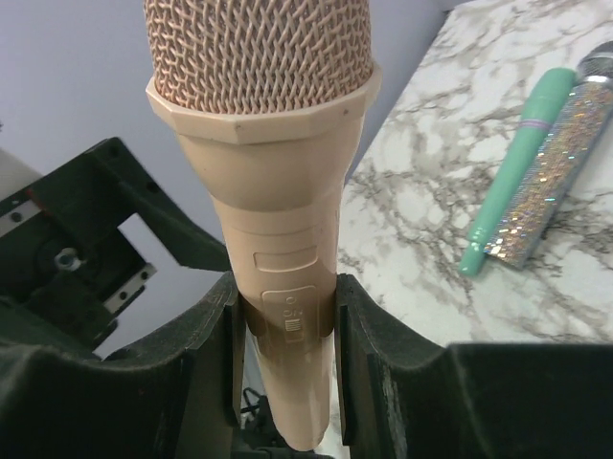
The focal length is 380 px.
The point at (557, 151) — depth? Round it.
36 centimetres
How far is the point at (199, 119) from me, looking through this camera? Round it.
7 centimetres
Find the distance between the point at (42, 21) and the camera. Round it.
52 centimetres
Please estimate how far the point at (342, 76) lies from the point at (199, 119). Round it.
3 centimetres
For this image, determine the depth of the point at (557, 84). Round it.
38 centimetres
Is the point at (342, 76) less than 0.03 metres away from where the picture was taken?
No
